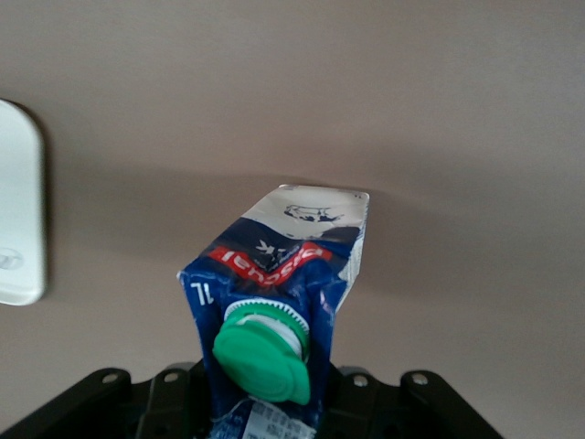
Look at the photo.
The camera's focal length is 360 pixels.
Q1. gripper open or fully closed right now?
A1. open, around the carton

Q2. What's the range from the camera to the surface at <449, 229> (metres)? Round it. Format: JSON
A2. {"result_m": 0.34}

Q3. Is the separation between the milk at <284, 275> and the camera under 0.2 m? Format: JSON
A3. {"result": true}

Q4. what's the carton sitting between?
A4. the black gripper fingers

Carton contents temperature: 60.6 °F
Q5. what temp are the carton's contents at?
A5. The carton's contents are at 60.6 °F.

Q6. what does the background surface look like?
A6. plain, smooth greyish-beige surface

